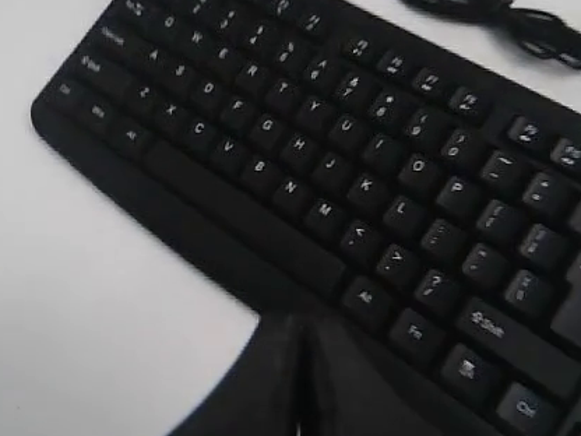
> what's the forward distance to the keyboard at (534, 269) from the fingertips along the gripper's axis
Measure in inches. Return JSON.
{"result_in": 6}
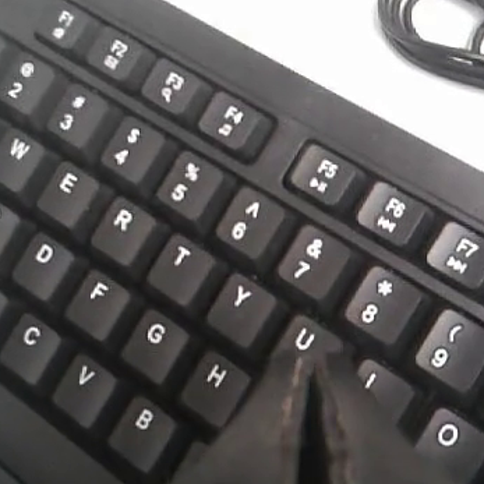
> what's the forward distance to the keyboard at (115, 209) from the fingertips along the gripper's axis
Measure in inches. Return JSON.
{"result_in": 3}
